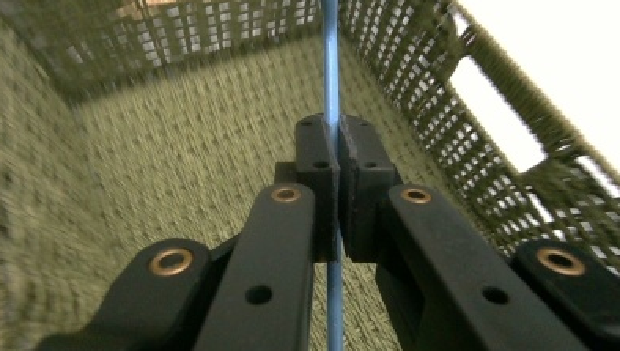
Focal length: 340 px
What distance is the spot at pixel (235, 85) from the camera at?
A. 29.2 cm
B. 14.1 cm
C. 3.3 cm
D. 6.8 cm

A

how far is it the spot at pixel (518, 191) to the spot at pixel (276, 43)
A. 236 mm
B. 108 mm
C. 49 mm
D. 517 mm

A

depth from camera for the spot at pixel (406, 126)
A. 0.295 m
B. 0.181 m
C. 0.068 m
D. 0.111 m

A

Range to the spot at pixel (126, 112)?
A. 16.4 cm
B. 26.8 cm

B

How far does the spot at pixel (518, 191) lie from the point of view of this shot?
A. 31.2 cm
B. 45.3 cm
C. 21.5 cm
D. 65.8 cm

C

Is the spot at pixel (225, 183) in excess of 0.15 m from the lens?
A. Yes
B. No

A

